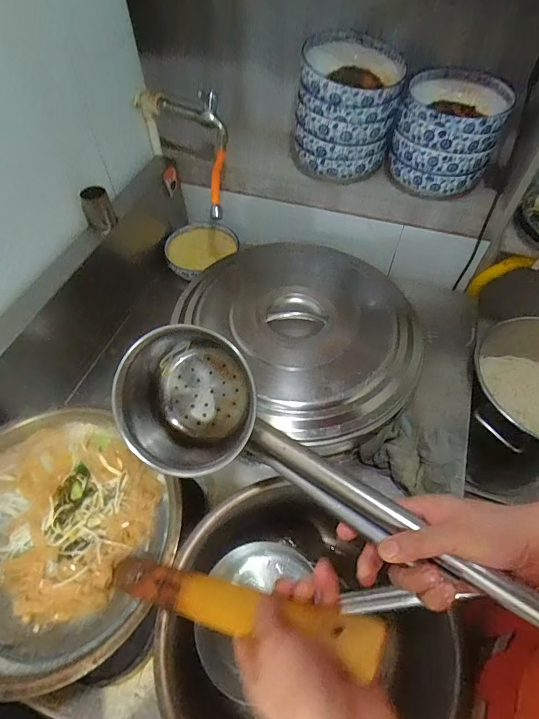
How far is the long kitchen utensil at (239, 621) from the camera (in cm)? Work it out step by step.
Opposite edges: (121, 562), (383, 657)
Physical size ~ 26.4 cm
Size in pixels = sqrt((383 - 121)**2 + (657 - 562)**2) = 279 px
Focal length ~ 400 px
Distance from the camera = focal length * physical size / size in pixels = 400 * 26.4 / 279 = 37.8 cm
